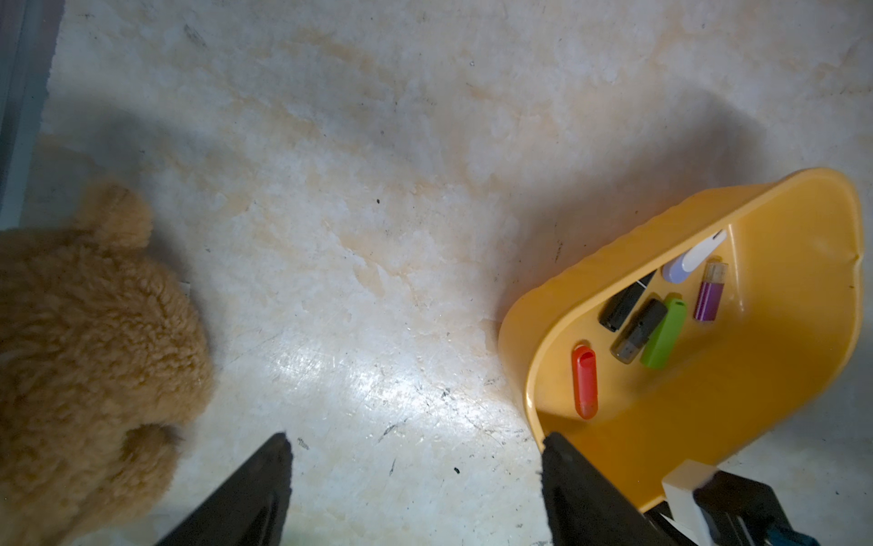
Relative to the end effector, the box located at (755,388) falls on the right.
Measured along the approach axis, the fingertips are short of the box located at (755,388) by 10.2 centimetres.
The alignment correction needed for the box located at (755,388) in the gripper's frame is 24.4 centimetres to the right and 8.3 centimetres down.
